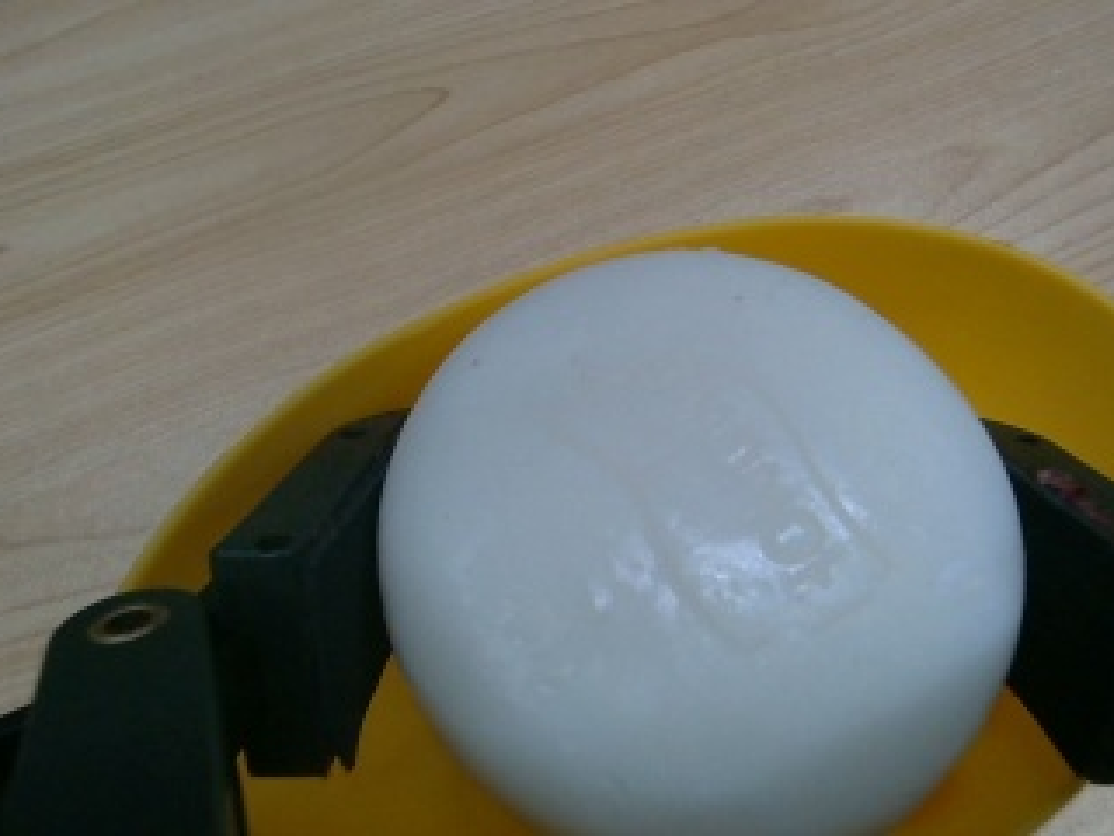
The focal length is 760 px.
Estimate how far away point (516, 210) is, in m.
0.160
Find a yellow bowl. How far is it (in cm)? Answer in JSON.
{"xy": [1056, 364], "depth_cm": 9.6}
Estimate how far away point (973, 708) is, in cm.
6.6
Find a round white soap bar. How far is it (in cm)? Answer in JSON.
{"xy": [701, 538], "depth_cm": 6.5}
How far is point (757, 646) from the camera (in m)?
0.062
